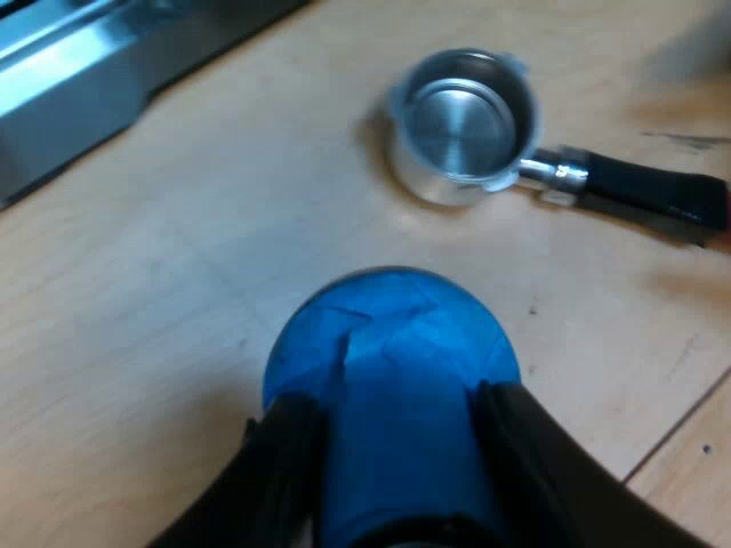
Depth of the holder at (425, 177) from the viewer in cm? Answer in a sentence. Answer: Relative to the camera, the holder at (425, 177) sits at a depth of 28.2 cm.
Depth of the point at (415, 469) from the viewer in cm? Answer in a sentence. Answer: Relative to the camera, the point at (415, 469) sits at a depth of 8.4 cm.
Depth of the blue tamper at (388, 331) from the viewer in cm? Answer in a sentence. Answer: Relative to the camera, the blue tamper at (388, 331) sits at a depth of 11.5 cm.
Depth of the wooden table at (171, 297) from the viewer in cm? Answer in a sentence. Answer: Relative to the camera, the wooden table at (171, 297) sits at a depth of 27.6 cm.
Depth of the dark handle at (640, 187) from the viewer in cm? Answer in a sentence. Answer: Relative to the camera, the dark handle at (640, 187) sits at a depth of 31.0 cm.
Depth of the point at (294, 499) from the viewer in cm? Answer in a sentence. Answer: Relative to the camera, the point at (294, 499) sits at a depth of 9.4 cm.
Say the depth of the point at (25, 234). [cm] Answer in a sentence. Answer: The estimated depth of the point at (25, 234) from the camera is 26.8 cm.
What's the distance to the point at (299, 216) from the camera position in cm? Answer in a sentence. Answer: The point at (299, 216) appears at a camera distance of 29.6 cm.
